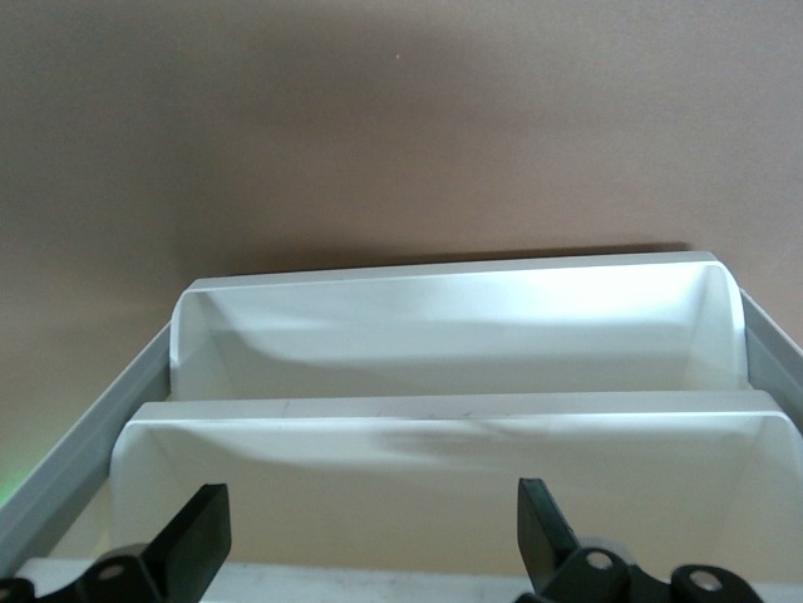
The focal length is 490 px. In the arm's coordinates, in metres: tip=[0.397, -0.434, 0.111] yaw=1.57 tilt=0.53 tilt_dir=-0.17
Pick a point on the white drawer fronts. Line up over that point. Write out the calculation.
White drawer fronts: at (451, 429)
Where the gripper would land: (374, 491)
Error right in the picture ≈ 0.026 m
Error up in the picture ≈ 0.006 m
Picture right, in the arm's axes = (cos(yaw), sin(yaw)) = (cos(1.57), sin(1.57)) = (0.001, 1.000)
Picture up, in the arm's axes = (-sin(yaw), cos(yaw)) = (-1.000, 0.001)
Move = error right · picture right + error up · picture up = 0.026 · (0.001, 1.000) + 0.006 · (-1.000, 0.001) = (-0.006, 0.026) m
Goal = tip + move = (0.397, -0.434) + (-0.006, 0.026) = (0.391, -0.408) m
Distance to move = √((-0.006)² + 0.026²) = 0.027 m
Already lined up (within 0.02 m)? 0.027 ≥ 0.02, so no
